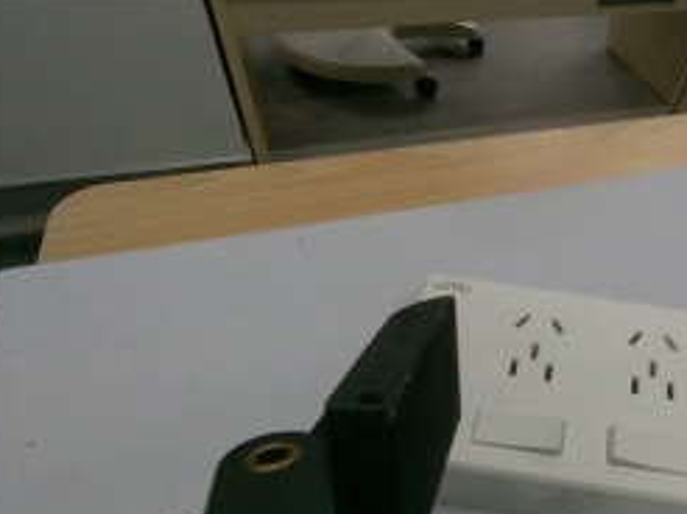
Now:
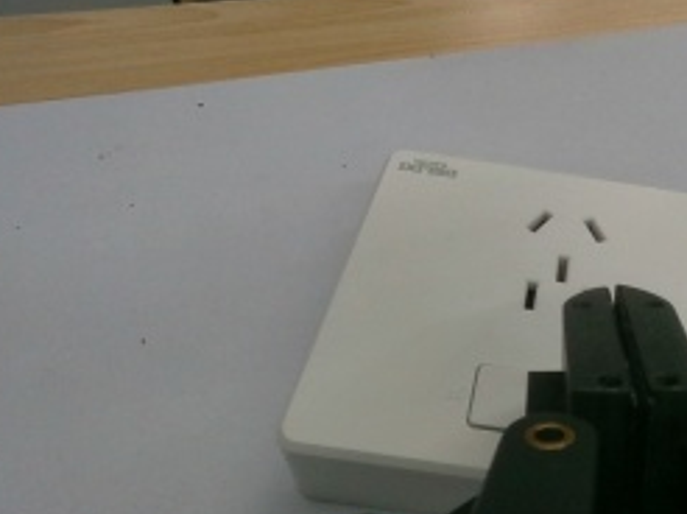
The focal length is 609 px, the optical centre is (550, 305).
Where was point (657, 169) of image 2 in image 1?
[614, 282]
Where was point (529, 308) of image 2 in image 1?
[512, 375]
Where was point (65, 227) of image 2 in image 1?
[219, 324]
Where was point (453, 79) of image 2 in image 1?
[472, 219]
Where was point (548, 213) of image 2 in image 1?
[528, 316]
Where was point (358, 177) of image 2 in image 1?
[406, 290]
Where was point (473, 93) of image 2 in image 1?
[486, 229]
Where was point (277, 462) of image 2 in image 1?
hidden
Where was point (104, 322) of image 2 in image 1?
[246, 384]
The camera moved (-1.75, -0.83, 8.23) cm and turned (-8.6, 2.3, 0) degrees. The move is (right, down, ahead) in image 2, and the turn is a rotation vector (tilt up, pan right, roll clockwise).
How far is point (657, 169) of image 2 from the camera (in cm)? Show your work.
Same point in image 1: (614, 282)
Lens distortion: small
With the camera's turn undone = (614, 282) rotated by (8.6, -2.3, 0) degrees = (590, 189)
Shift in x = 590 - 657 = -67 px
Pixels from centre = 590 - 550 = 40 px
Depth = (focal length × move right - pixels from centre × move ahead) / shift = (609 × (-1.75) - 40 × 8.23) / (-67) = (-1065.75 - 329.2) / (-67) = -1394.95 / (-67) = 20.8 cm
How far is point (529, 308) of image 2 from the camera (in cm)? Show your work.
Same point in image 1: (512, 375)
Lens distortion: small
With the camera's turn undone = (512, 375) rotated by (8.6, -2.3, 0) degrees = (488, 283)
Shift in x = 488 - 529 = -41 px
Pixels from centre = 488 - 550 = -62 px
Depth = (focal length × move right - pixels from centre × move ahead) / shift = (609 × (-1.75) - (-62) × 8.23) / (-41) = (-1065.75 - (-510.26)) / (-41) = -555.49 / (-41) = 13.5 cm
